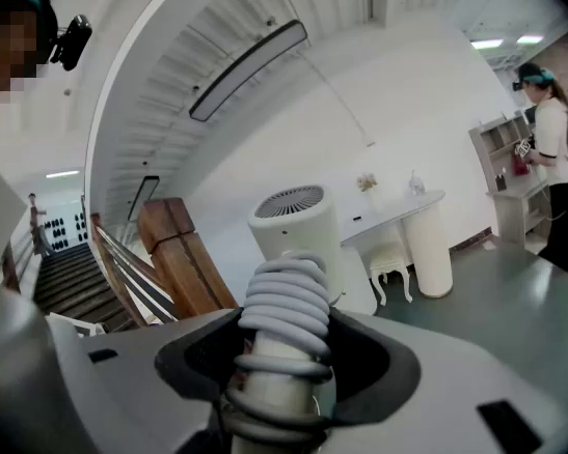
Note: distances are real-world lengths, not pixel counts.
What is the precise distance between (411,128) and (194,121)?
2.25 m

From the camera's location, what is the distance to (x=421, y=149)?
40.35 inches

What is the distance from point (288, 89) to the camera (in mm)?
1348

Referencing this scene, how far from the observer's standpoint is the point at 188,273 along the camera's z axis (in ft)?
1.48

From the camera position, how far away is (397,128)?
3.501 feet

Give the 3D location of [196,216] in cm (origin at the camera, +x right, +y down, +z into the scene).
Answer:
(-133.1, -17.1, 222.4)

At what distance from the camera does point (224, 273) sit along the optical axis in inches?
88.09

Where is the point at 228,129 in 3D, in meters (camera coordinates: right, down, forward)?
(-0.680, -1.212, 1.709)

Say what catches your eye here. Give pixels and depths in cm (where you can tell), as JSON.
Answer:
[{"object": "air purifier", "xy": [294, 222], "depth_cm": 9.4}, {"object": "person", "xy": [551, 149]}]

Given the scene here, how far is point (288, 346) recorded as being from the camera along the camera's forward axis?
2.54 inches

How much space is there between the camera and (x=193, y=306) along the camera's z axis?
1.381 ft

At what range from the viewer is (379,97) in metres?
1.05

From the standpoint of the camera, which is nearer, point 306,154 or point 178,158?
point 306,154

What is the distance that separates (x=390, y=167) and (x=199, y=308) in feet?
5.30

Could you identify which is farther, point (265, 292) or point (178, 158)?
point (178, 158)

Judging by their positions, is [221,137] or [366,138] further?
[221,137]

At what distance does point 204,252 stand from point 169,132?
1.77 meters

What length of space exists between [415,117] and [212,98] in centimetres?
176.2
